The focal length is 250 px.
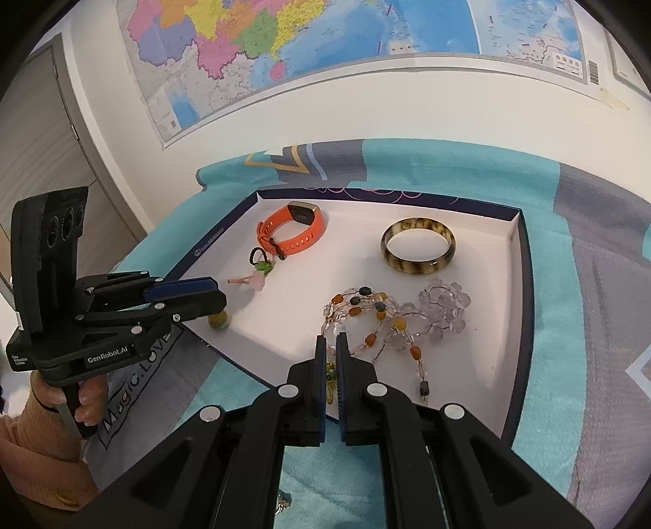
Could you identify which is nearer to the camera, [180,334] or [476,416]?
[476,416]

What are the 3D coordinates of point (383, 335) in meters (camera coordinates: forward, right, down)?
(0.150, 0.034, 0.034)

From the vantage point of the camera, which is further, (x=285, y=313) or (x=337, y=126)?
(x=337, y=126)

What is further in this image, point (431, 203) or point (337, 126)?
point (337, 126)

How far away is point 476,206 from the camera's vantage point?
0.574 feet

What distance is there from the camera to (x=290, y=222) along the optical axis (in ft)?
0.891

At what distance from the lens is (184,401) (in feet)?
0.509

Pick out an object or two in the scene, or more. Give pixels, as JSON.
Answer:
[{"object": "green charm", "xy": [330, 372]}]

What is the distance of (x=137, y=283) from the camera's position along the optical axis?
0.152 metres

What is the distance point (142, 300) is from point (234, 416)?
0.485 ft

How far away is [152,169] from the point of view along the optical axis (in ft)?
2.277

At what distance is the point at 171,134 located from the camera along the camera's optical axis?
49.6 centimetres

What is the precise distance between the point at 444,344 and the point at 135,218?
5.069 ft

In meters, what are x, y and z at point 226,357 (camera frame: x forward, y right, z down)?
(0.168, -0.075, 0.057)

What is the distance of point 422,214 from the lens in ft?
0.679

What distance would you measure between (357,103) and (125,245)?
1.419 m

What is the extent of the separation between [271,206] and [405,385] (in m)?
0.251

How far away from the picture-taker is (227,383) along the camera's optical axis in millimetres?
159
